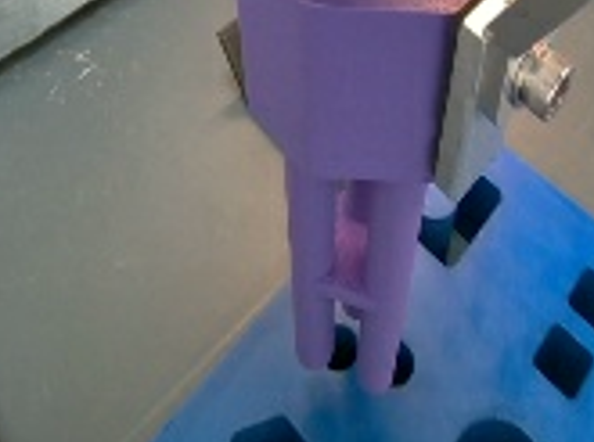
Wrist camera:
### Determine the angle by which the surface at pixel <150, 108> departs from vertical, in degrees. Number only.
90

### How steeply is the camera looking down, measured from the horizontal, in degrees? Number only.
55

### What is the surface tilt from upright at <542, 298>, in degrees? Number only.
90

